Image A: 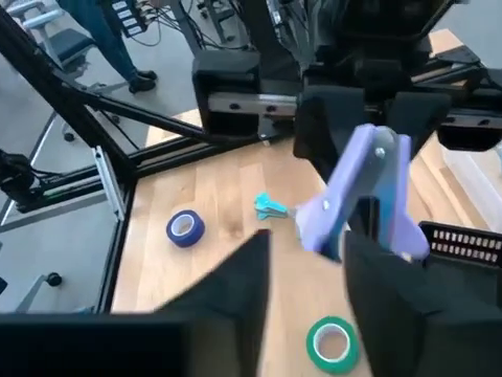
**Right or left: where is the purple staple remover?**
right

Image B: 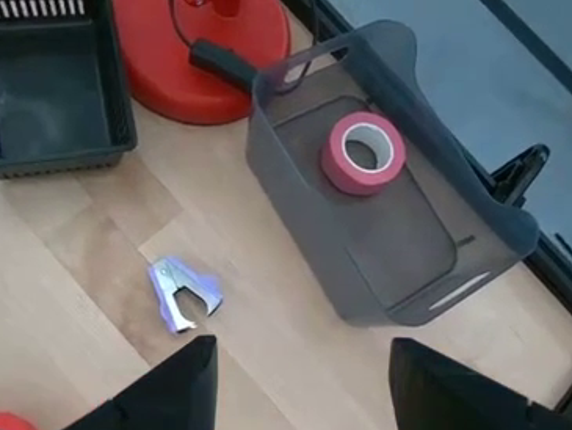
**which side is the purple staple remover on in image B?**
left

